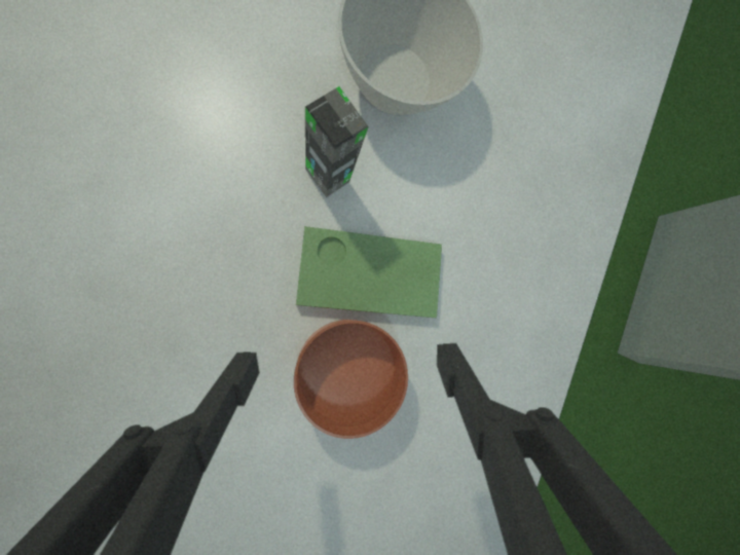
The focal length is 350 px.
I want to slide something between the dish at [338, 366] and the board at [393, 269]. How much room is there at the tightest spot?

approx. 7 mm

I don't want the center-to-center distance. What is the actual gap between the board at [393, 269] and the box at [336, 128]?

approx. 25 mm

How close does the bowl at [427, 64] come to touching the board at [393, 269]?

approx. 85 mm

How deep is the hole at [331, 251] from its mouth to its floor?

approx. 4 mm

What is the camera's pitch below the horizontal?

approx. 79 deg

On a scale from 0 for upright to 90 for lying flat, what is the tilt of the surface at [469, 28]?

approx. 14 deg

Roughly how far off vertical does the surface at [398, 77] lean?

approx. 90 deg

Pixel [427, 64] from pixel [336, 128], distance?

approx. 144 mm

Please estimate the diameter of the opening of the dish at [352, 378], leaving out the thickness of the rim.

approx. 69 mm

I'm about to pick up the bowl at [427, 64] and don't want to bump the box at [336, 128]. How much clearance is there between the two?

approx. 31 mm

